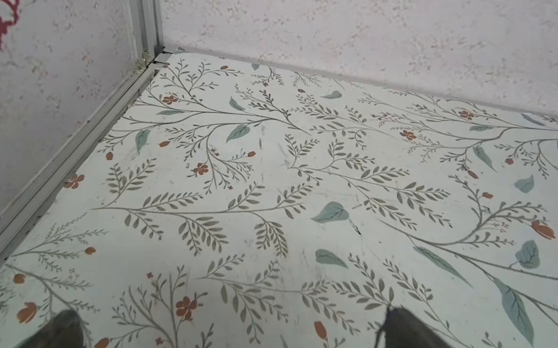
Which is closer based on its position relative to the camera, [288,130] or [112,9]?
[288,130]

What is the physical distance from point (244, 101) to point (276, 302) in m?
0.214

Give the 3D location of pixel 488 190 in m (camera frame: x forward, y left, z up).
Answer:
(0.320, -0.187, -0.012)

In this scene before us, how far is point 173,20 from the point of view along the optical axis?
1.446 feet

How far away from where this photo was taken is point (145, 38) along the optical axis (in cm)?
43.2

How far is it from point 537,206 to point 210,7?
415 mm

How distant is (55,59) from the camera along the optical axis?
296 millimetres

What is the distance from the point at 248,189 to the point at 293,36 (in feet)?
0.825

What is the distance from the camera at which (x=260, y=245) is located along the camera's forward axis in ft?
0.802

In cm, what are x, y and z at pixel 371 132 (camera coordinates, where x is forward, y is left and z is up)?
(35.5, -9.5, 4.3)

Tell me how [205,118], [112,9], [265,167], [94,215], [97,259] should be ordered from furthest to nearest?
[112,9] > [205,118] > [265,167] > [94,215] > [97,259]

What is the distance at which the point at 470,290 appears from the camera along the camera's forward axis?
24.9 cm

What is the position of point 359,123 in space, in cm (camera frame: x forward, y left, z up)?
(36.2, -8.5, 5.4)

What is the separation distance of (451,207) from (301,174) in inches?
5.11

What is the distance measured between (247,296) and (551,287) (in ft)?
0.712

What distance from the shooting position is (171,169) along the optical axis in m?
0.279

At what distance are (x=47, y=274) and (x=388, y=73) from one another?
1.436ft

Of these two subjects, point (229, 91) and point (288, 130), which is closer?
point (288, 130)

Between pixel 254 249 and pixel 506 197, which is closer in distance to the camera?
pixel 254 249

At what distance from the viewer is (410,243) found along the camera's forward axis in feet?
0.876

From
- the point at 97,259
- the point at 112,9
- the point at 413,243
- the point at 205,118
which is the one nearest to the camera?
the point at 97,259

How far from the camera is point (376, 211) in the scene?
283 millimetres

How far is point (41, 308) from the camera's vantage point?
7.49 inches
